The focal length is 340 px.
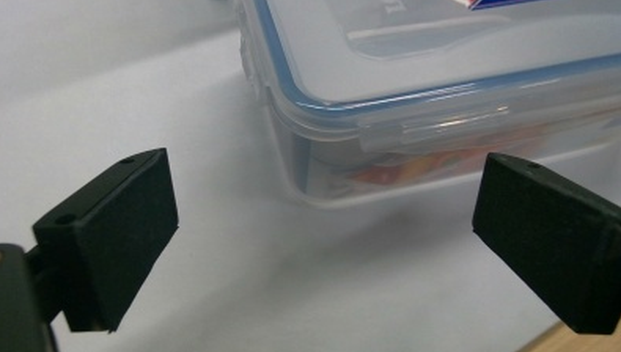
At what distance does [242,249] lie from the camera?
14.7 cm

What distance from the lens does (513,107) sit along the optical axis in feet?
0.370

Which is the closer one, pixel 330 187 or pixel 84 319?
pixel 84 319

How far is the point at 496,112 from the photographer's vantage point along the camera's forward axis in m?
0.112

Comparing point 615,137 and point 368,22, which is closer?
point 368,22

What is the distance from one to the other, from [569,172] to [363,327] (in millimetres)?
132

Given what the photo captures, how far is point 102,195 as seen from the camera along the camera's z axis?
2.76 inches

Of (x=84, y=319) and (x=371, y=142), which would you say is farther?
(x=371, y=142)

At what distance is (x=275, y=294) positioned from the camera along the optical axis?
13.8 cm

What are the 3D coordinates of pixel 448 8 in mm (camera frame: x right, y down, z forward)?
(50, -60, 123)

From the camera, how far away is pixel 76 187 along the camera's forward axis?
0.160m

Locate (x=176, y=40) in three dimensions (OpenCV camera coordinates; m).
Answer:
(-0.087, -0.088, 0.218)

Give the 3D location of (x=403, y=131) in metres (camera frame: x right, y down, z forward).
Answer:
(0.028, -0.014, 0.106)

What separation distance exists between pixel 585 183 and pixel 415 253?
0.097 metres

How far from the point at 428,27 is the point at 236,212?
0.108 m

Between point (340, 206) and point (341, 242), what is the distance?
0.017m

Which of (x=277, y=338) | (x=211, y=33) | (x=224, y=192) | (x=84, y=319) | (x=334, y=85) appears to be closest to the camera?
(x=84, y=319)

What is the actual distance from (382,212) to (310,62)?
80 millimetres

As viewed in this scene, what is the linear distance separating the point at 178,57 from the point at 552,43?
0.191 m

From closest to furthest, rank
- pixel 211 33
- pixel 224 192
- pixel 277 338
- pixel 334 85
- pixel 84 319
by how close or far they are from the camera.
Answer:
1. pixel 84 319
2. pixel 334 85
3. pixel 277 338
4. pixel 224 192
5. pixel 211 33

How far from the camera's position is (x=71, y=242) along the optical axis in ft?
0.202

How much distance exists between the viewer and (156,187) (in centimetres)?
8.7

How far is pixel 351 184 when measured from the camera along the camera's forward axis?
0.485 feet
